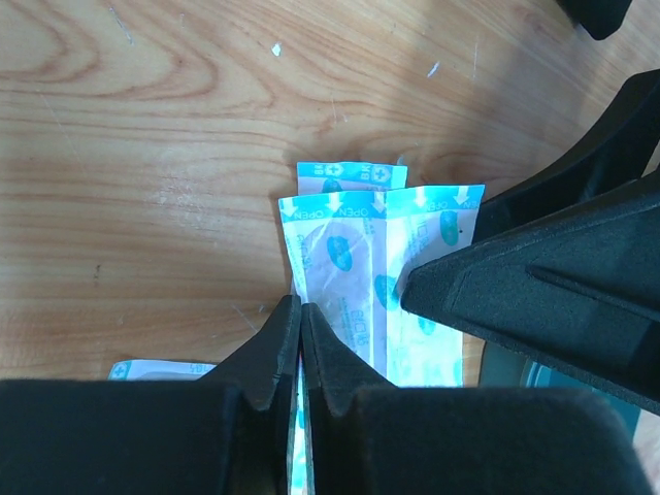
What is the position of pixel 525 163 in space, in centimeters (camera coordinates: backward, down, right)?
(-21.1, -3.9, 9.0)

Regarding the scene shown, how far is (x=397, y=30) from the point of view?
14.8 cm

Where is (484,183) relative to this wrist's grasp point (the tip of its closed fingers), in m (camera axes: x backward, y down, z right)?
(-0.048, -0.048, 0.077)

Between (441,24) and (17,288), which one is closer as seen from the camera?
(17,288)

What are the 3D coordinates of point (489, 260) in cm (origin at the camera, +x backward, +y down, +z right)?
(-13.0, 0.4, 4.5)

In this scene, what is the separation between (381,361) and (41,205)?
0.365 feet

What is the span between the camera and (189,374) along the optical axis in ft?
0.442

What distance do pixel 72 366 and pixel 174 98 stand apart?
76 millimetres

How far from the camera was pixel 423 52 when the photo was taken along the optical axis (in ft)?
0.515

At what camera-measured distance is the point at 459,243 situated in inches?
6.27

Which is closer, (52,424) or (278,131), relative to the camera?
(52,424)

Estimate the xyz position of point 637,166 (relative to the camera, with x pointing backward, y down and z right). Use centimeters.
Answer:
(-16.6, -2.9, 11.0)

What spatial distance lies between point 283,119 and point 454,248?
0.242 feet

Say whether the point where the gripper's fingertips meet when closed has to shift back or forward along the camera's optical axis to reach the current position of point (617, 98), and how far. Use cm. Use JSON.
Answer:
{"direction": "forward", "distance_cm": 2.9}

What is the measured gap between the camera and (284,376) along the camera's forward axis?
82 millimetres

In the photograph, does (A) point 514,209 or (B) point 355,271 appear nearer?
(B) point 355,271

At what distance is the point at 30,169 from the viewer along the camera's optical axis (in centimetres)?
9.6

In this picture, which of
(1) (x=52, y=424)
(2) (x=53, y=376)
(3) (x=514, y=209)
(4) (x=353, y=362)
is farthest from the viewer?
(3) (x=514, y=209)

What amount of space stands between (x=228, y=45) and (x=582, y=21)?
16.3 cm

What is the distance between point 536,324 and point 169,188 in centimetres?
11.1

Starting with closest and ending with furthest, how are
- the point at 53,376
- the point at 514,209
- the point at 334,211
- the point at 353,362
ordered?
the point at 353,362 < the point at 53,376 < the point at 334,211 < the point at 514,209

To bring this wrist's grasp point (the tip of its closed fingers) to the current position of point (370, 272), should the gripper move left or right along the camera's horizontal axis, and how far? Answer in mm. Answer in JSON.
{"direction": "right", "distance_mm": 24}

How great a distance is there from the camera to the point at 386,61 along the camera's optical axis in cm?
14.8

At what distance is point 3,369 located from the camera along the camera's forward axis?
103 mm

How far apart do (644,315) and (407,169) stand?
85 millimetres

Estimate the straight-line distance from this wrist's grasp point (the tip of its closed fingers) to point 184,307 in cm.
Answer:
3.8

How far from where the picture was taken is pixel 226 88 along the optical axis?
11.9 centimetres
